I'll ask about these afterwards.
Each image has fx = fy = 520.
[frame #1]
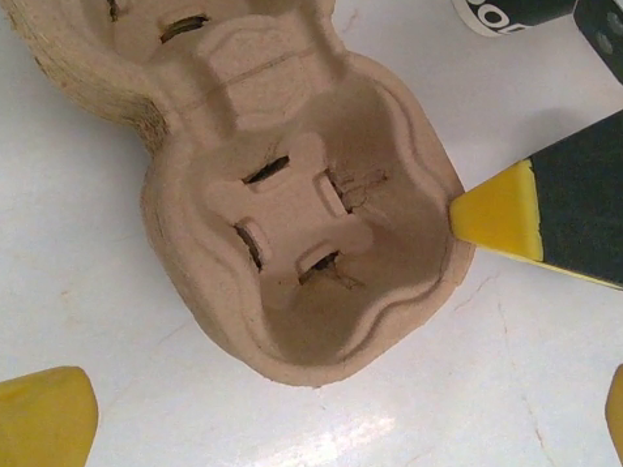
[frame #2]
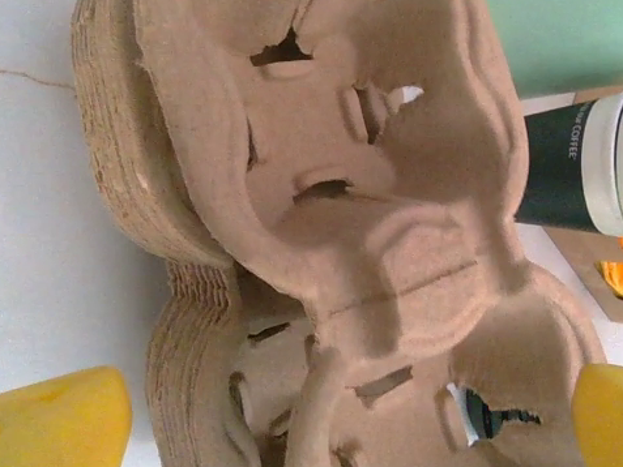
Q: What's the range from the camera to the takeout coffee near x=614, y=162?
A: It's roughly 248 millimetres from the lens.
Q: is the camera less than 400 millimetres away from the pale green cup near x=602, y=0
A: Yes.
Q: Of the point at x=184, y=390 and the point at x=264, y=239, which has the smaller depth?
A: The point at x=264, y=239 is in front.
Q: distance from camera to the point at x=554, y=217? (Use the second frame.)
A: The camera is 292 millimetres from the point at x=554, y=217.
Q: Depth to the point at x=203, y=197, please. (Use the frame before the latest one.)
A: Roughly 175 millimetres from the viewpoint.
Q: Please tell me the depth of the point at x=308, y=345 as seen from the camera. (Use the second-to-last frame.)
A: It's 179 millimetres away.
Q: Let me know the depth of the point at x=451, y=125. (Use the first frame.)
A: Estimated at 311 millimetres.
